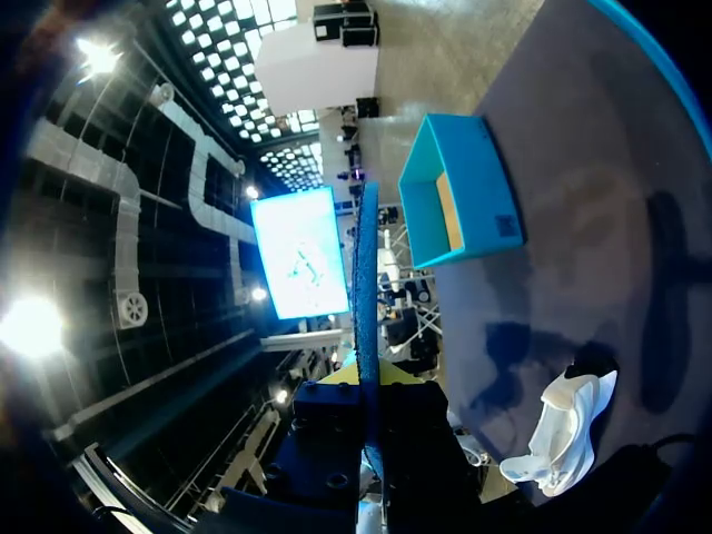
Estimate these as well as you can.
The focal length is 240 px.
Depth-wise, pixel (190,228) exceeds pixel (409,83) by six feet.
Of pixel (505,348) and pixel (273,224), the more remote from the camera is pixel (273,224).
From the camera's viewpoint, the closer of pixel (228,432) and pixel (562,191) is pixel (562,191).
